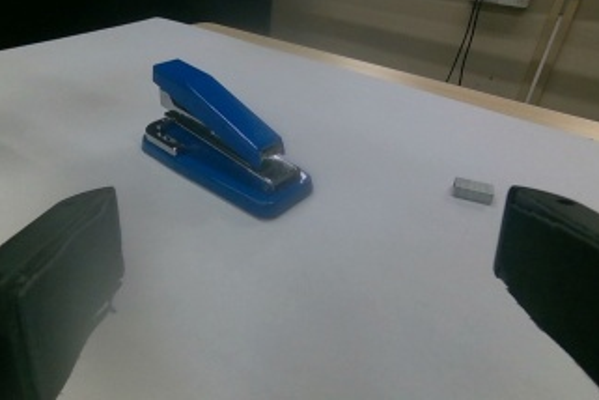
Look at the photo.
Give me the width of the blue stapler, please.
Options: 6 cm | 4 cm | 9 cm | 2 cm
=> 6 cm
